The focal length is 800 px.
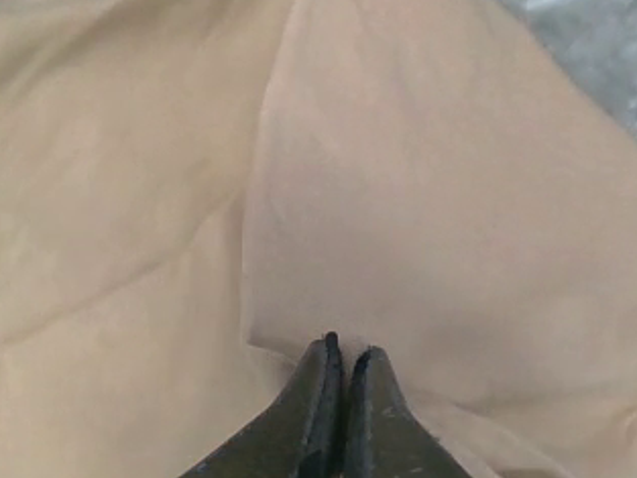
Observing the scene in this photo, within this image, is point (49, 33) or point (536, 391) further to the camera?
point (536, 391)

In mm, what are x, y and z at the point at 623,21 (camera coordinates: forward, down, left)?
(251, -70, -99)

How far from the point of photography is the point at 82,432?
0.246 metres

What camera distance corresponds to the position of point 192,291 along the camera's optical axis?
0.805 ft

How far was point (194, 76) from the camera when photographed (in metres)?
0.238

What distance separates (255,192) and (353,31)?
0.056m

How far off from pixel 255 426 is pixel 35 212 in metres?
0.157

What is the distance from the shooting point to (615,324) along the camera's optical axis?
25.8 cm

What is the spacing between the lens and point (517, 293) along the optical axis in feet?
0.822

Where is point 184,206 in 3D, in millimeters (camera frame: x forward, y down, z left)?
(242, -10, 39)

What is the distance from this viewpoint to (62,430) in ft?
0.805

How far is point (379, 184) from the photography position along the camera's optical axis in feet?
0.797

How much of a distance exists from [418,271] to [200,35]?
95 mm

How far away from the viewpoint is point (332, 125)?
241 mm

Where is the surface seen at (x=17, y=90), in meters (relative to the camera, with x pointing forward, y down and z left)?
(0.233, -0.042, 0.084)

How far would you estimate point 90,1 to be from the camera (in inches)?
9.14

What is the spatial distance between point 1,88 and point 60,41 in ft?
0.069

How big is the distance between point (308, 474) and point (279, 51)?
0.174 m

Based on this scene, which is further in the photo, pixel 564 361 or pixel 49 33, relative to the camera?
pixel 564 361

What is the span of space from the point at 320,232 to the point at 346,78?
4.7 centimetres

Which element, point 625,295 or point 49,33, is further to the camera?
point 625,295
